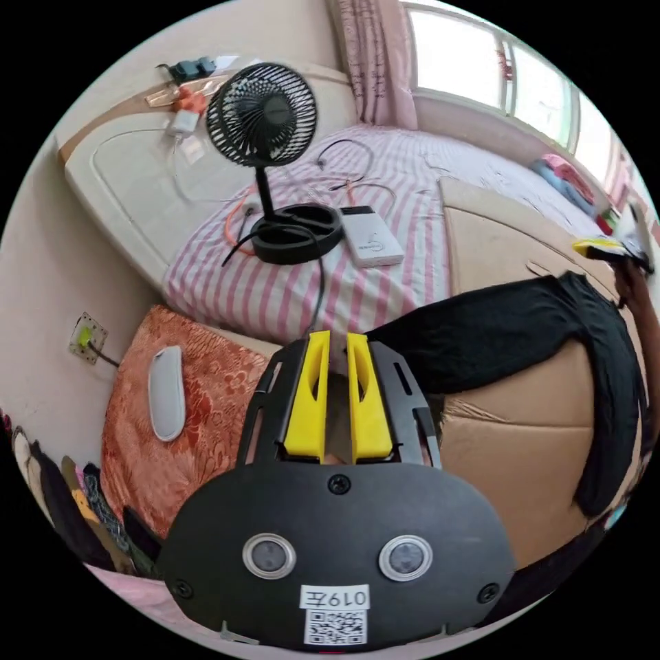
Between the spot at (230, 232) and the spot at (342, 183), the one lying at greater depth is the spot at (342, 183).
Of the spot at (193, 233) and the spot at (200, 377), the shallower in depth is the spot at (200, 377).
The spot at (201, 335) appears at a camera distance of 36.6 centimeters.
The spot at (398, 282) appears at a camera distance of 32.8 centimeters.
The spot at (430, 301) is at a depth of 31.6 centimeters.
The distance from the spot at (230, 232) to the spot at (342, 183) is 41.0 centimeters.
Taking depth into account, the spot at (201, 335) and the spot at (193, 233) are 32.8 centimeters apart.
